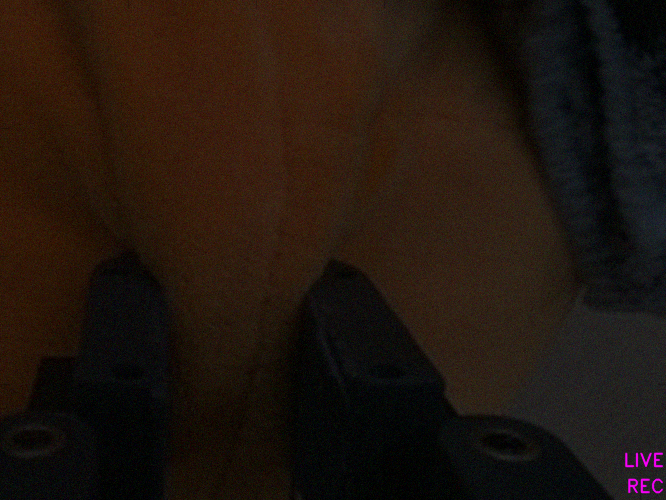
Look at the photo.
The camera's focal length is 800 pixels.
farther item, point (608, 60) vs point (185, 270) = point (608, 60)
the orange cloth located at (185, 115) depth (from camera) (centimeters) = 10.3
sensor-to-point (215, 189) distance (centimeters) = 9.1
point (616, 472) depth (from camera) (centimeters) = 21.0
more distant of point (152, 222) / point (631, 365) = point (631, 365)
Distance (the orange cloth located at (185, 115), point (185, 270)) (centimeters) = 2.4
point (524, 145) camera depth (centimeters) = 12.9
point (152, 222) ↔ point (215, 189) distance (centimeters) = 0.8
